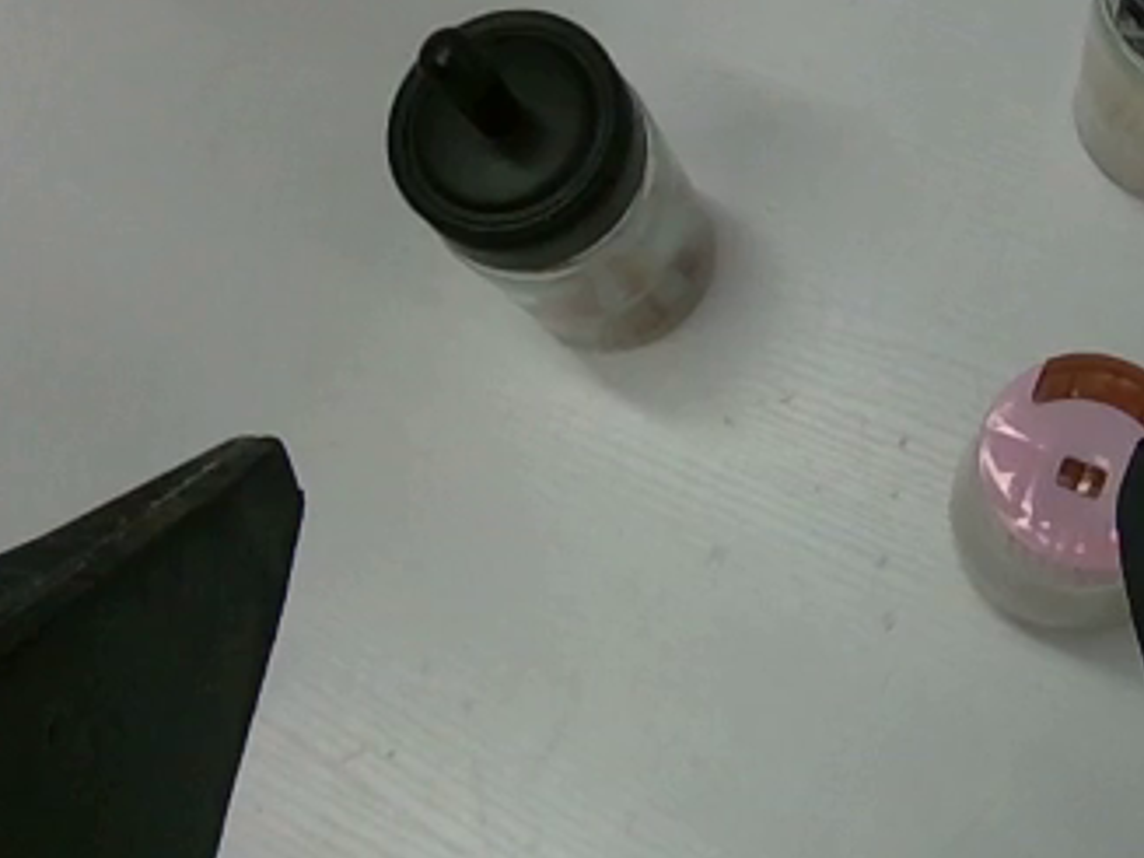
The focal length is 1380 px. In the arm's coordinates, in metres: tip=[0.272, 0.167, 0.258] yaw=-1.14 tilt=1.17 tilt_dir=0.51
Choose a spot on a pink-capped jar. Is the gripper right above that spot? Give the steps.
Pink-capped jar: at (1040, 471)
Where the gripper would land: (884, 614)
Gap right in the picture ≈ 0.042 m
Gap up in the picture ≈ 0.022 m
Picture right, in the arm's axes = (cos(yaw), sin(yaw)) = (cos(-1.14), sin(-1.14)) = (0.418, -0.909)
Picture up, in the arm's axes = (-sin(yaw), cos(yaw)) = (0.909, 0.418)
Move = gap right * picture right + gap up * picture up = 0.042 * (0.418, -0.909) + 0.022 * (0.909, 0.418) = (0.038, -0.029) m
Goal = tip + move = (0.272, 0.167) + (0.038, -0.029) = (0.310, 0.138) m
Length of the move = sqrt(0.038^2 + (-0.029)^2) = 0.048 m
Lined up (within 0.02 m)? 0.048 >= 0.02, so no
